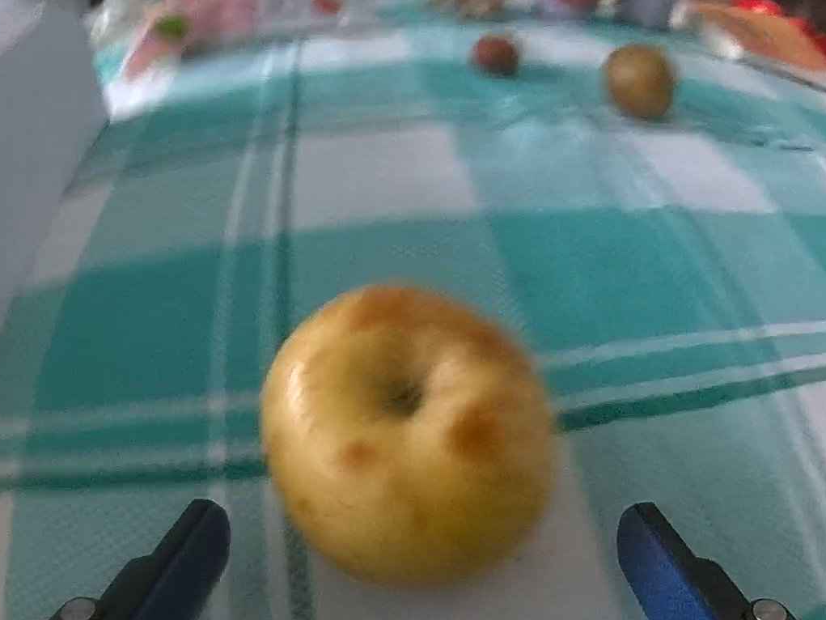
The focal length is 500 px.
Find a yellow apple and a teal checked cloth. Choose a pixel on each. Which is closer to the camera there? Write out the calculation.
Yellow apple: pixel (407, 434), depth ~ 8.8 cm
Teal checked cloth: pixel (670, 284), depth ~ 17.2 cm
Compare the depths: 8.8 < 17.2
Closer to the camera: yellow apple
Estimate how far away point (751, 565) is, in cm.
11.1
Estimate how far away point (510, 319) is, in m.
0.161
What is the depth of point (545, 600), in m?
0.111
